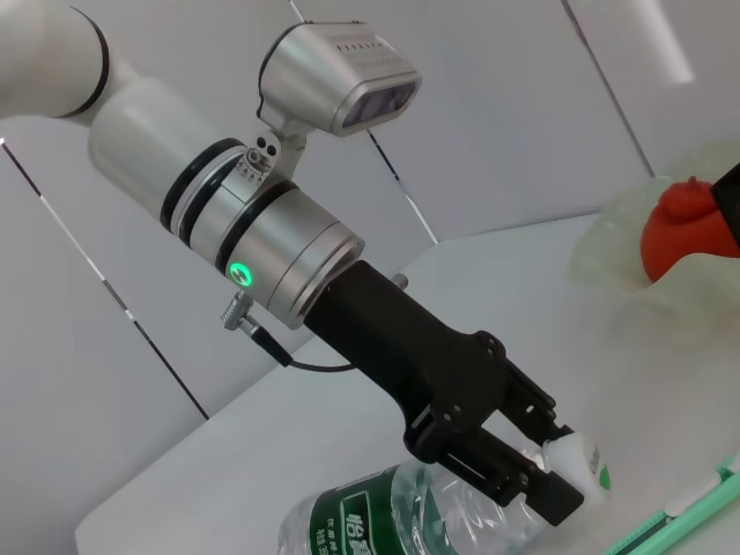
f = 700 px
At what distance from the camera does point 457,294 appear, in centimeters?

about 76.1cm

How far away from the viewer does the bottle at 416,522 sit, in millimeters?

about 331mm

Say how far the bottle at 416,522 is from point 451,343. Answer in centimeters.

about 8.6cm

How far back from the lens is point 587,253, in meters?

about 0.505m

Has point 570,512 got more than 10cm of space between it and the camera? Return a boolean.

true

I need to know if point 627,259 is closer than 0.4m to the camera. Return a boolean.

false

